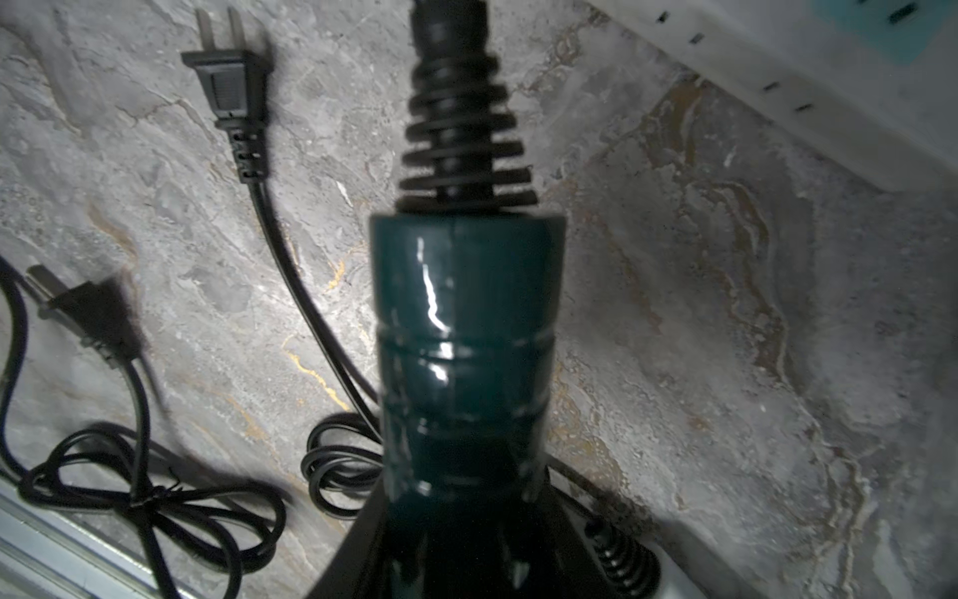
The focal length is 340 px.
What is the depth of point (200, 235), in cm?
15.9
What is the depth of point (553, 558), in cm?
6.3
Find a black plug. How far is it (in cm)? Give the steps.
Location: (231, 71)
Edge pixels: (210, 104), (266, 77)
Size in pixels = sqrt((266 - 210)**2 + (104 - 77)**2) = 62 px
Actual size ~ 2.4 cm
Distance from the camera = focal length * actual size / size in pixels = 340 * 2.4 / 62 = 13.2 cm
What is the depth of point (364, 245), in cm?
15.3
